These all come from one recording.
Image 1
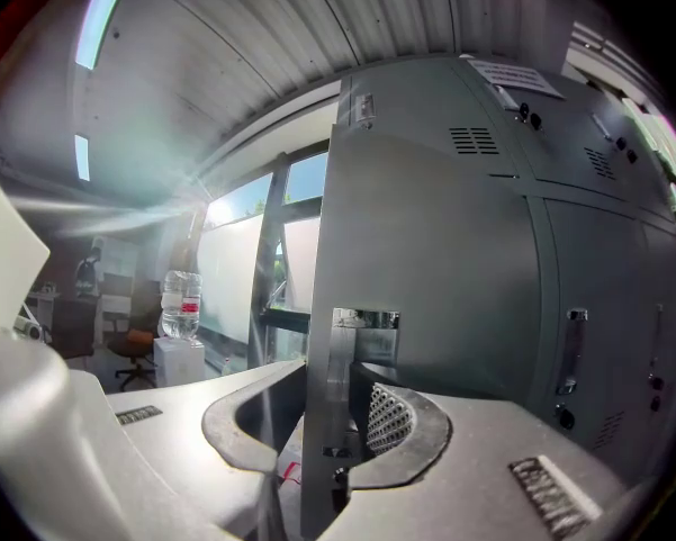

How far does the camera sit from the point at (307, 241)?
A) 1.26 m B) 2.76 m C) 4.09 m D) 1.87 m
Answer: A
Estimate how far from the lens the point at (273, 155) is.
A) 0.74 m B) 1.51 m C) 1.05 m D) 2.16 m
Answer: B
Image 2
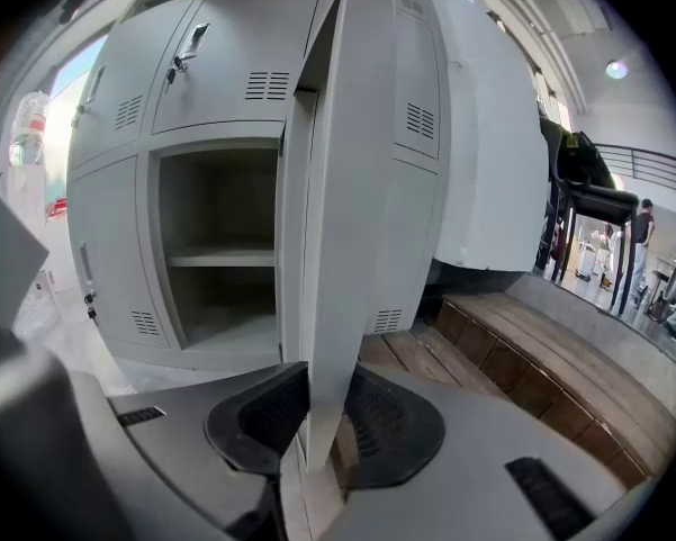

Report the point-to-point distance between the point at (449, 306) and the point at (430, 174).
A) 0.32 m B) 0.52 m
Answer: A
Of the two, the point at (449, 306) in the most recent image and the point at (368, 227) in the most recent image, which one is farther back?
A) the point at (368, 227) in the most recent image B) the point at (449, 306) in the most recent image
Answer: B
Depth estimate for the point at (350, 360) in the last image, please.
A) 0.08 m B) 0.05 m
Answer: A
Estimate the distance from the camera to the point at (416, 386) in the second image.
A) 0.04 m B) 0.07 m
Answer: B
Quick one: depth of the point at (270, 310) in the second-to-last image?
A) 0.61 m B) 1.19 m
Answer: B
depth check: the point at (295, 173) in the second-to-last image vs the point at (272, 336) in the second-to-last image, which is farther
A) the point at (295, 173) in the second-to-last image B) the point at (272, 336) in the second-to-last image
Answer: A
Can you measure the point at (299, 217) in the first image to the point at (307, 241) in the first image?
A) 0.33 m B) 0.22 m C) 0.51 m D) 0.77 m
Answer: B
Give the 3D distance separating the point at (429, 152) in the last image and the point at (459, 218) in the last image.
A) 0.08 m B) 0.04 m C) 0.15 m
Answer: C
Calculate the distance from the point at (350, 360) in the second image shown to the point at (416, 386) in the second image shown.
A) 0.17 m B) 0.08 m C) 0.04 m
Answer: C
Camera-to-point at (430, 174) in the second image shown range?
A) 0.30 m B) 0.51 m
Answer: A
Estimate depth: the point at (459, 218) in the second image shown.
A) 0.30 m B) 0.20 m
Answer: A
